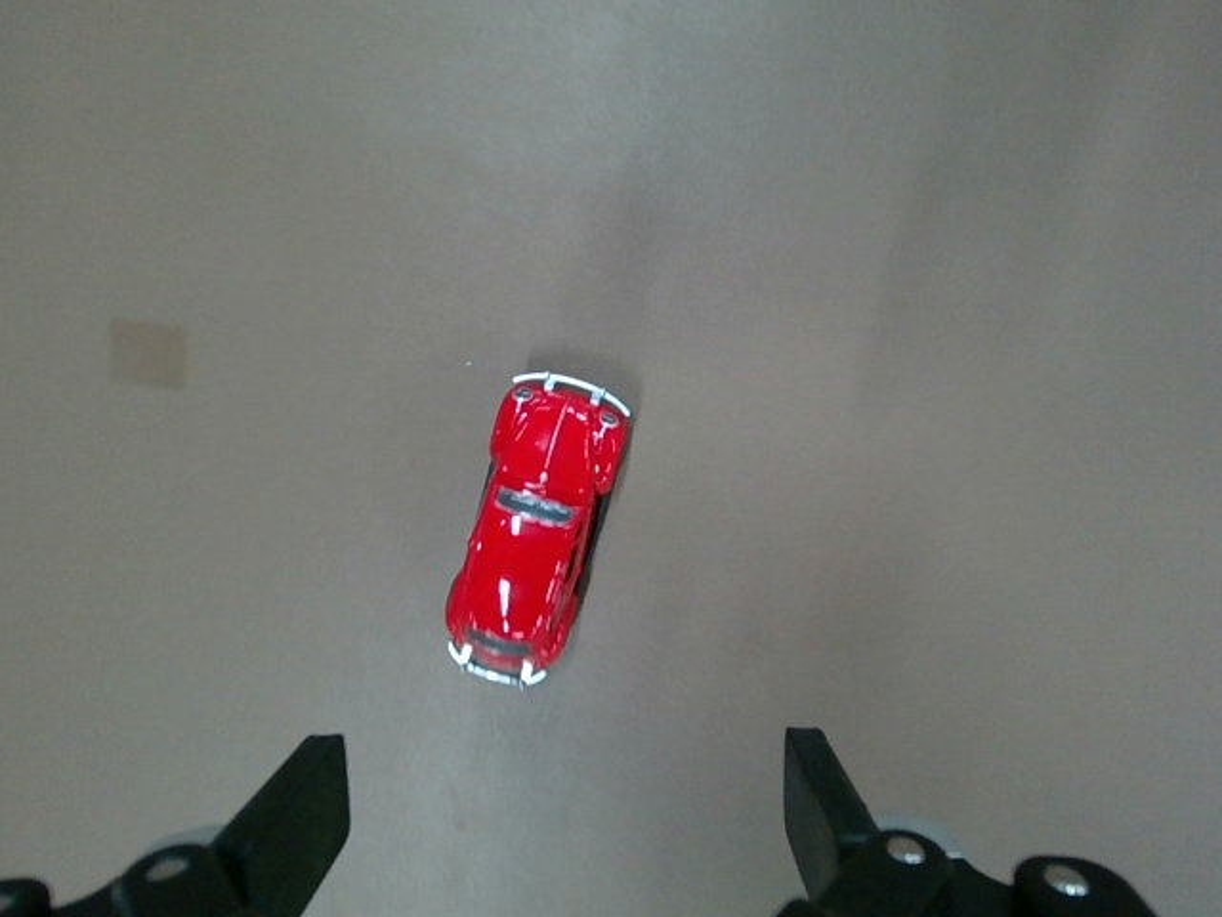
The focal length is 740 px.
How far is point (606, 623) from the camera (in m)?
0.286
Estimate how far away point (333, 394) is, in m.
0.275
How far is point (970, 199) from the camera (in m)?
0.252
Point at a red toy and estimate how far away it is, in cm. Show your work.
Location: (562, 428)
Endpoints: (491, 678), (576, 379)
Apparent size = sqrt((576 - 491)^2 + (678 - 379)^2) = 311 px
Physical size: about 11.6 cm
Distance from the camera = focal length * physical size / apparent size = 740 * 11.6 / 311 = 27.6 cm
